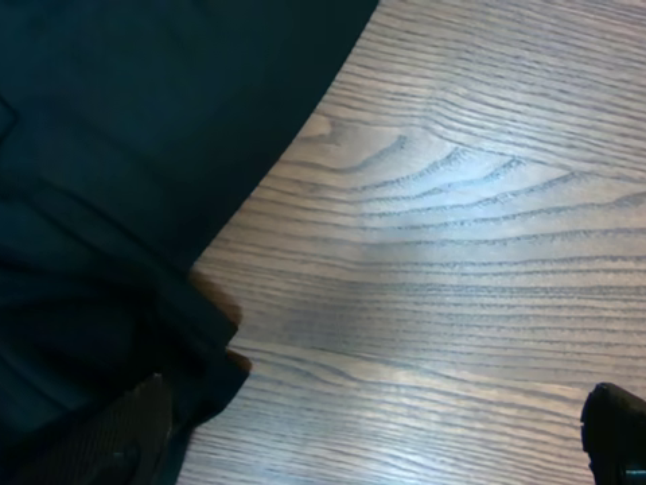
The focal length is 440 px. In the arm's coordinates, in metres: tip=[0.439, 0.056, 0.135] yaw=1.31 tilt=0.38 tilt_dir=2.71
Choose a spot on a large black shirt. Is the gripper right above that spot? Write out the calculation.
Large black shirt: pixel (96, 175)
Spot straight below the gripper: (360, 285)
Offset right in the picture ≈ -0.127 m
Offset up in the picture ≈ 0.056 m
Picture right, in the arm's axes = (cos(yaw), sin(yaw)) = (cos(1.31), sin(1.31)) = (0.258, 0.966)
Picture up, in the arm's axes = (-sin(yaw), cos(yaw)) = (-0.966, 0.258)
Move = offset right × picture right + offset up × picture up = -0.127 × (0.258, 0.966) + 0.056 × (-0.966, 0.258) = (-0.087, -0.108) m
Target = tip + move = (0.439, 0.056) + (-0.087, -0.108) = (0.352, -0.052) m
Length of the move = √((-0.087)² + (-0.108)²) = 0.139 m
Lined up (within 0.02 m)? 0.139 ≥ 0.02, so no
